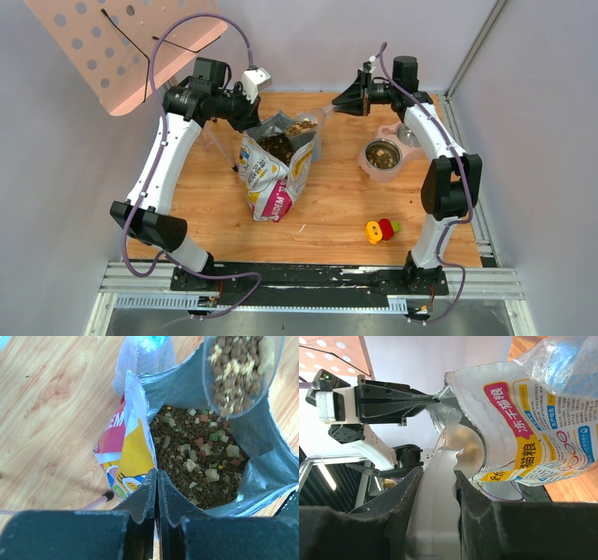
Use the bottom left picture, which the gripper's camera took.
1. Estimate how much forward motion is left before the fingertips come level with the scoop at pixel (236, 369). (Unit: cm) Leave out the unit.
6.4
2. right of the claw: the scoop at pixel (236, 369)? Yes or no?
Yes.
